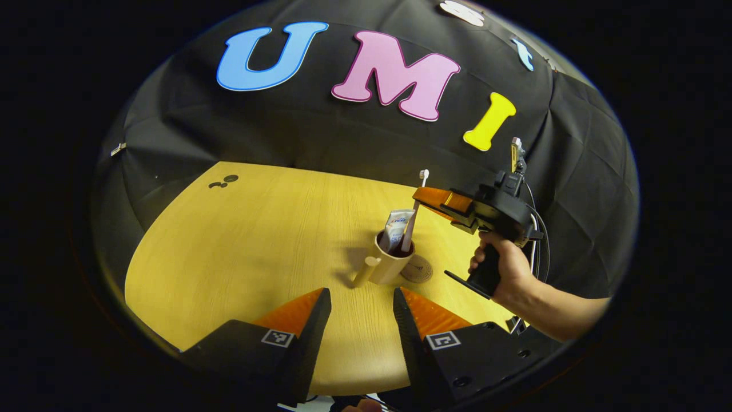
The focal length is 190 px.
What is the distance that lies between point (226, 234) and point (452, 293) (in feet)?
1.76

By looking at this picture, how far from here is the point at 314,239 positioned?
39.9 cm

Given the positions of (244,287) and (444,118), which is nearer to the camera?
(244,287)

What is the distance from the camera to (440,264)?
0.43 meters

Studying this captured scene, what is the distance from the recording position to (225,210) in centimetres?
37.2

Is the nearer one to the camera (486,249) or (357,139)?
(486,249)

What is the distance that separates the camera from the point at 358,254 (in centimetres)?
39.6

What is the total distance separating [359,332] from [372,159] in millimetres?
582

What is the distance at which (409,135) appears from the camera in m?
0.56

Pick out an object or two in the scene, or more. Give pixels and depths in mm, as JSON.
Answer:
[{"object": "tan cup", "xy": [391, 264], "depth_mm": 306}, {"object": "yellow wooden table", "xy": [246, 246], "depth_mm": 320}, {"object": "round coaster", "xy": [418, 269], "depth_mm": 398}, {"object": "white toothbrush", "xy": [413, 217], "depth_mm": 324}]

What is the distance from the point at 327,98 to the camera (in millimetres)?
431

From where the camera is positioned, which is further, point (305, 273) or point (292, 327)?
point (305, 273)

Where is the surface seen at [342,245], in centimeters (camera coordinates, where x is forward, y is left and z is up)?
(40.7, 5.1, -9.0)

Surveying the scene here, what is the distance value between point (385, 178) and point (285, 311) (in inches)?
25.44

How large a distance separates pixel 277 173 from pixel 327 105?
0.31m

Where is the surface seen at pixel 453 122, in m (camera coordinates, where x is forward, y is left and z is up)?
(0.514, -0.305, 0.349)

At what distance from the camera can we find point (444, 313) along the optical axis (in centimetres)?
9.7

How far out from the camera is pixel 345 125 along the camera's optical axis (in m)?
0.51
